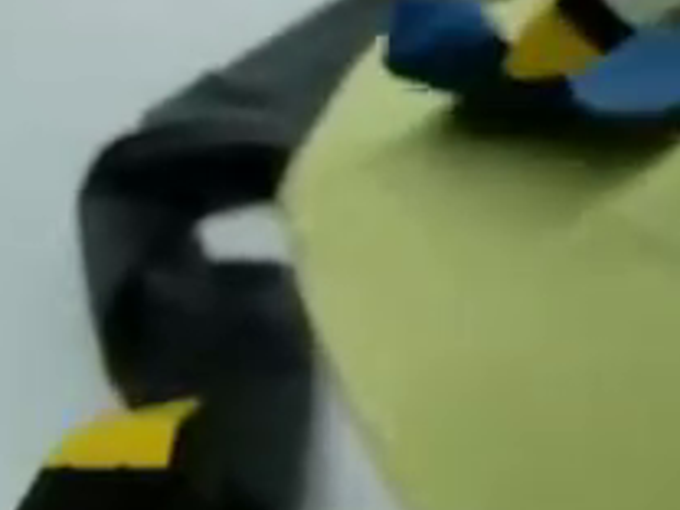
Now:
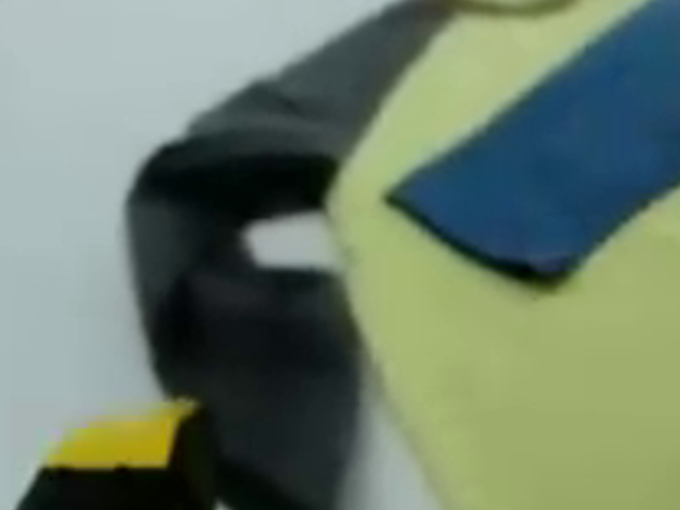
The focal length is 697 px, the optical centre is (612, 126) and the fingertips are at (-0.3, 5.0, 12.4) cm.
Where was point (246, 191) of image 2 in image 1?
[198, 184]
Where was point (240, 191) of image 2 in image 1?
[191, 184]
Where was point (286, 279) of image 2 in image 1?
[237, 273]
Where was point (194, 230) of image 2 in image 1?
[145, 225]
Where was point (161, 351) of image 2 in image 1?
[113, 349]
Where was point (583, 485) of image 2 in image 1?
[542, 478]
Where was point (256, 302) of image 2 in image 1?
[208, 297]
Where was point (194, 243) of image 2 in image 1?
[145, 238]
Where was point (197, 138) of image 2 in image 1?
[150, 131]
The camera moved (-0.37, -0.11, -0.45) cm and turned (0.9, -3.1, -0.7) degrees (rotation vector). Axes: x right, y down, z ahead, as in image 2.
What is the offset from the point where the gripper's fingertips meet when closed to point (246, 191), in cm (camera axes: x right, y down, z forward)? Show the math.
In image 1: (198, 184)
Lens distortion: too large to triangulate
Depth by eye ≈ 28.0 cm
Right of the camera ≈ -16.4 cm
Down from the camera ≈ 2.9 cm
Offset = (right, down, depth) − fingertips = (-16.4, 2.9, 28.0) − (-0.3, 5.0, 12.4) = (-16.1, -2.1, 15.6) cm
Between the fingers? no
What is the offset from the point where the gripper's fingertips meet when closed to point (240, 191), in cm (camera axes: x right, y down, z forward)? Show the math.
In image 1: (191, 184)
Lens distortion: too large to triangulate
Depth by eye ≈ 27.8 cm
Right of the camera ≈ -16.6 cm
Down from the camera ≈ 2.9 cm
Offset = (right, down, depth) − fingertips = (-16.6, 2.9, 27.8) − (-0.3, 5.0, 12.4) = (-16.3, -2.1, 15.4) cm
Between the fingers? no
